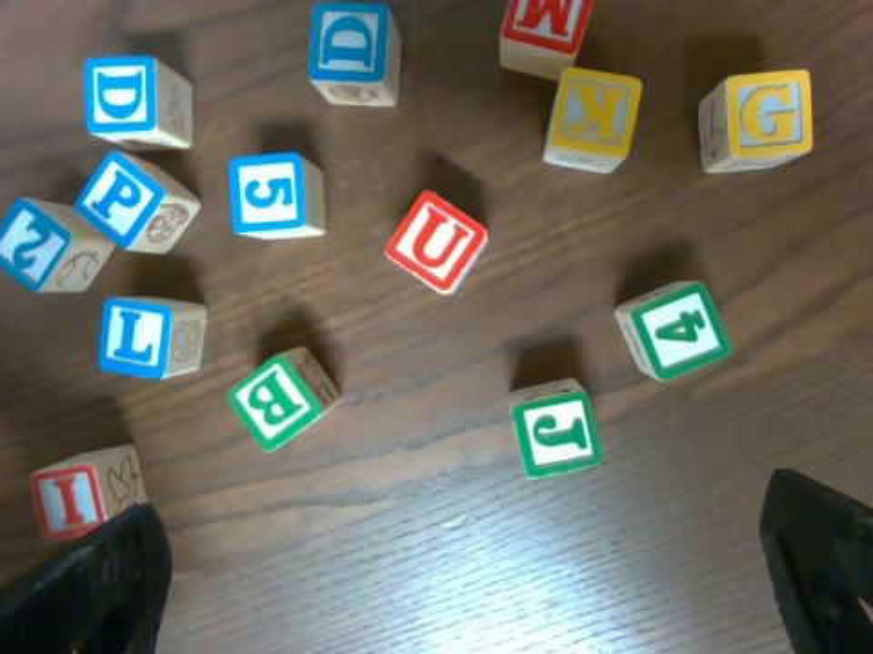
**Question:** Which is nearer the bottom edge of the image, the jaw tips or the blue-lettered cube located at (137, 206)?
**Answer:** The jaw tips are closer to the bottom edge than the blue-lettered cube located at (137, 206).

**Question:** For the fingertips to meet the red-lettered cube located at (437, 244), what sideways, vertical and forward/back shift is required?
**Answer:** Reaching the red-lettered cube located at (437, 244) means the fingers travel 0.4cm left, 0.4cm up and 14.9cm forward.

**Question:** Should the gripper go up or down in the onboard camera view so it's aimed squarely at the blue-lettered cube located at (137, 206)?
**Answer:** Seen from the hand camera, aiming at the blue-lettered cube located at (137, 206) calls for a shift up.

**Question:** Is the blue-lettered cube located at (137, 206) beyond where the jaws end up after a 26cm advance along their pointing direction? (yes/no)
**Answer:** No.

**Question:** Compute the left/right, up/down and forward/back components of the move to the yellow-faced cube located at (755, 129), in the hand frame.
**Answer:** The displacement from the fingertips to the yellow-faced cube located at (755, 129) in the end-effector frame is 11.4cm right, 4.7cm up and 15.6cm forward.

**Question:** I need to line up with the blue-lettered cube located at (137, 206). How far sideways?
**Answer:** The sideways correction needed to align the end effector with the blue-lettered cube located at (137, 206) is 12.6cm left.

